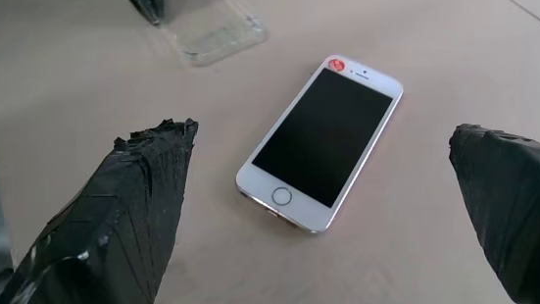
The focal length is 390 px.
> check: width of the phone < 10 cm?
yes
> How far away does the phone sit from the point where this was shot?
Estimated at 22.2 cm.
